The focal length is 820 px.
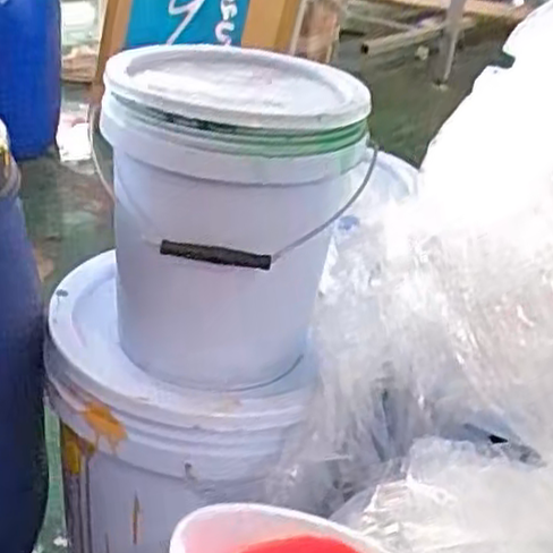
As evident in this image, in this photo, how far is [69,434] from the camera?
689 mm

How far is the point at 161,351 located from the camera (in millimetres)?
683

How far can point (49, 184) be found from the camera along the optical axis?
1891 mm

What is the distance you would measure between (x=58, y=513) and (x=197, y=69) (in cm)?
56.5

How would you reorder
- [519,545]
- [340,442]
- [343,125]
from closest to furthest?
[519,545], [343,125], [340,442]

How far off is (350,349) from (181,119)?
0.24 metres

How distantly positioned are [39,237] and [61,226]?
0.226 ft

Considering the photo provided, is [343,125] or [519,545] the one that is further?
[343,125]

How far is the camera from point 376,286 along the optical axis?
2.145 ft

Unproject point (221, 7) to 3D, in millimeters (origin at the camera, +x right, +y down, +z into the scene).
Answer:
(-115, -553, 1719)

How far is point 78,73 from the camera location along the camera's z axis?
101.32 inches

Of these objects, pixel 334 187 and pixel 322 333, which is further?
pixel 322 333

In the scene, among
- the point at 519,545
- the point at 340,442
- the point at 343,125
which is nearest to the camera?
the point at 519,545

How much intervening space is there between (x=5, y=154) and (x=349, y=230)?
28.6 cm

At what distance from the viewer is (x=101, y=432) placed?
2.190 feet

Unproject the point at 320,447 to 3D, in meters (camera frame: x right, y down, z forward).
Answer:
(0.034, 0.133, 0.636)

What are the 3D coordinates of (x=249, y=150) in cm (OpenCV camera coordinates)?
(-1.9, -8.6, 56.8)

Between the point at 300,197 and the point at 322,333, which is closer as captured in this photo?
the point at 300,197

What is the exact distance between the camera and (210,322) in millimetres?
659

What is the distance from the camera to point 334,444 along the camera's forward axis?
2.087 feet

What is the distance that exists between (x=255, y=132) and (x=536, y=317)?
0.22m

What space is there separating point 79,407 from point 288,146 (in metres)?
0.28

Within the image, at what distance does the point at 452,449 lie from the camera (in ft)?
1.94
